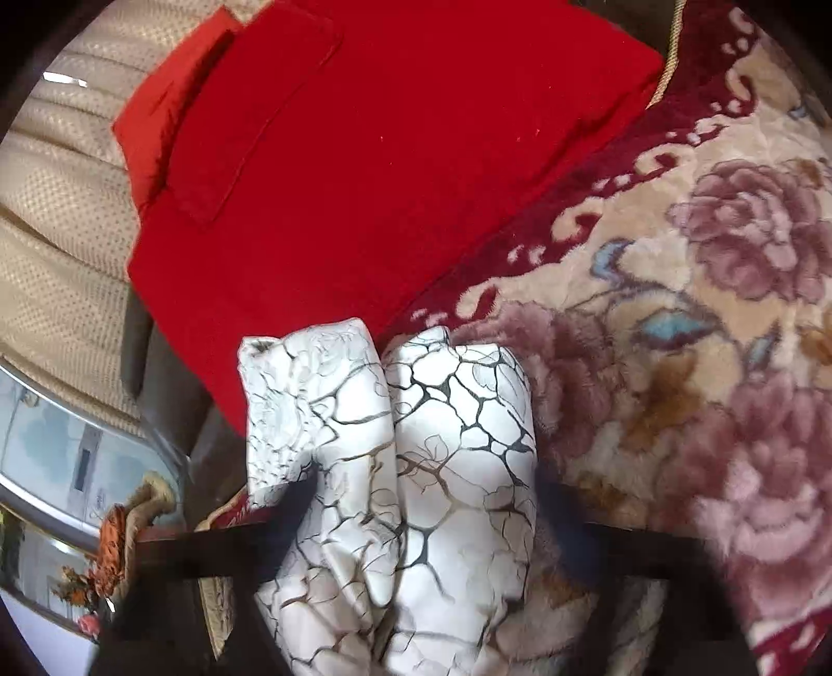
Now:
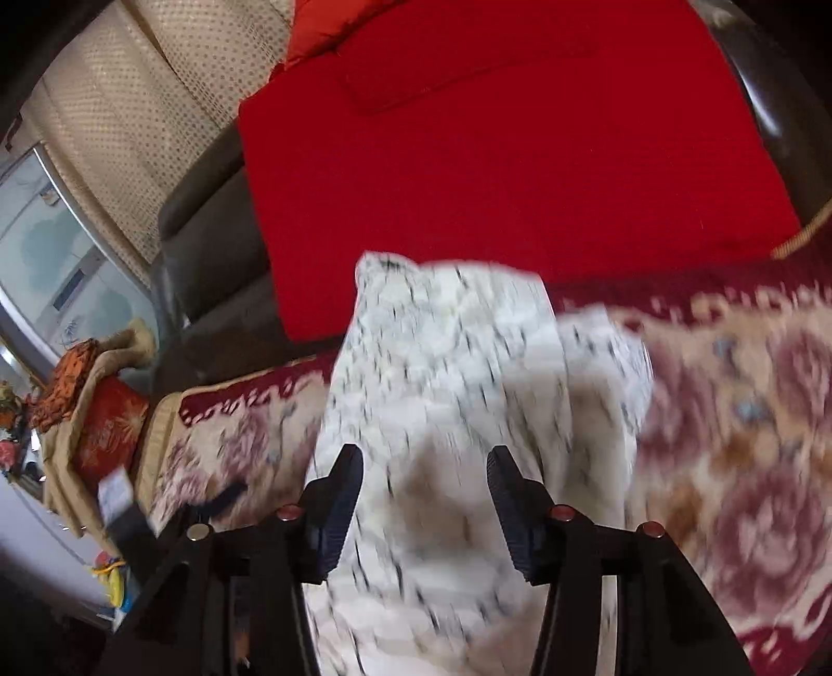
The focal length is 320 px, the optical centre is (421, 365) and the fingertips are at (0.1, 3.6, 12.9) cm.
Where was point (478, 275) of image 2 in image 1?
[298, 343]
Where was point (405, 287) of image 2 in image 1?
[260, 377]
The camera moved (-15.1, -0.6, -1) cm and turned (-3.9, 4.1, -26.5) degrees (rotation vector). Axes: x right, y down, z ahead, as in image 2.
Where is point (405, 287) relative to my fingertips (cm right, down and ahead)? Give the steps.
In image 1: (260, 377)
Lens distortion: too large to triangulate
Estimated depth ≈ 27.9 cm
Right of the camera = (x - centre x) · depth / focal length = (405 - 421) · 27.9 / 320 = -1.4 cm
Down from the camera = (y - centre y) · depth / focal length = (287 - 365) · 27.9 / 320 = -6.8 cm
Offset = (right, down, depth) - fingertips = (-1.4, -6.8, 27.9) - (0.1, 3.6, 12.9) = (-1.5, -10.4, 15.0) cm
Would the fingertips close on that exact spot? no
